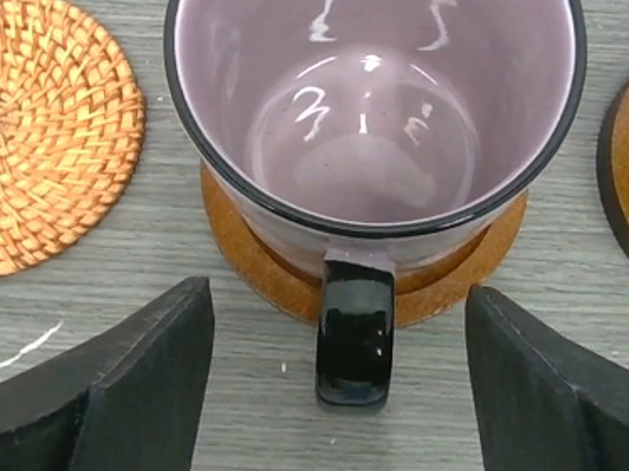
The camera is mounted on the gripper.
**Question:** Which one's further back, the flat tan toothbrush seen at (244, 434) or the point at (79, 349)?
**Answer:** Can't see any flat tan toothbrush

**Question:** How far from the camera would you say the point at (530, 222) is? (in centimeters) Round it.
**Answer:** 22

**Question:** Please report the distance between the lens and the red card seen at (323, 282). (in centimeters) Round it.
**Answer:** Not in the image

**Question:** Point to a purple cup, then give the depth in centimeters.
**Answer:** (376, 54), 20 centimetres

